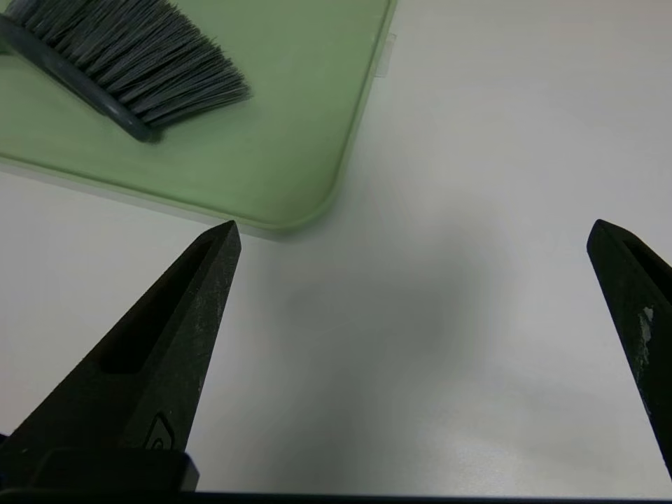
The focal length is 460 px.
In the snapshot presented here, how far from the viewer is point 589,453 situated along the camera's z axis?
0.679 ft

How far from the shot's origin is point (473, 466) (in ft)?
0.704

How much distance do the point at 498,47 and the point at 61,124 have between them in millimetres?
270

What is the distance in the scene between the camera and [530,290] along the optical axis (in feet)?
0.749

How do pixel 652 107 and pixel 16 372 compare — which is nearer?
pixel 652 107

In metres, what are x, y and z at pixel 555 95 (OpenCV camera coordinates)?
(0.126, -0.090, 0.250)

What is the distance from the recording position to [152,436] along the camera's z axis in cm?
7.3

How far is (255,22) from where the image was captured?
0.289 meters

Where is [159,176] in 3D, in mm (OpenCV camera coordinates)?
(-103, -44, 275)

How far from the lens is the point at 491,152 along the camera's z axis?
24.8 cm

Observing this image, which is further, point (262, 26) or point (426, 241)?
point (262, 26)

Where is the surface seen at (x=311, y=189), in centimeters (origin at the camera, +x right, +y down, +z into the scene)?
(-1.3, -3.5, 25.8)

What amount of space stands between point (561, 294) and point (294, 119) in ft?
0.583

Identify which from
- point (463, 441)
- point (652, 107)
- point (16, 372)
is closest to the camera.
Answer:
point (463, 441)

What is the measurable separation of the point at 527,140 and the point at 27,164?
0.297 meters

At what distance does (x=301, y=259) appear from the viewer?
25.2 cm

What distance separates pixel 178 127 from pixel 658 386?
272 mm

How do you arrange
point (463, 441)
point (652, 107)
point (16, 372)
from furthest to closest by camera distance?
point (16, 372) > point (652, 107) > point (463, 441)

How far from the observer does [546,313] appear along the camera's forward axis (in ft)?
0.736

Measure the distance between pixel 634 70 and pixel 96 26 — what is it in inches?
11.63

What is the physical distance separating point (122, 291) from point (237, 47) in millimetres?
162

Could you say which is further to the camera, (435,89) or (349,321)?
(435,89)

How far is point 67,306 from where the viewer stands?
26.8 cm
